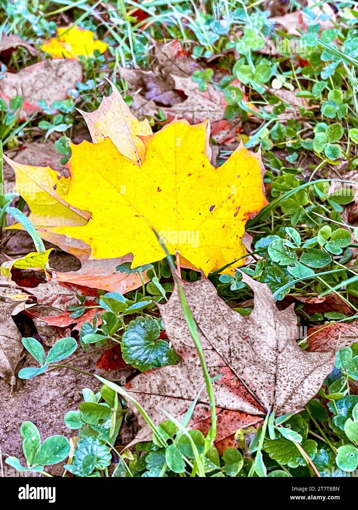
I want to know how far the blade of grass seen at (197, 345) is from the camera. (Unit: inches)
10 in
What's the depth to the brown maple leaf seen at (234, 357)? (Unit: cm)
27 cm
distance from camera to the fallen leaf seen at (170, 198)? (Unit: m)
0.31 m
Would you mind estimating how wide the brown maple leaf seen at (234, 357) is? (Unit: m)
0.09 m
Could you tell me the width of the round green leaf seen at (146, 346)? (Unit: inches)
1 in
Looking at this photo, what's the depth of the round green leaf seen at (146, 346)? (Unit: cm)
28 cm
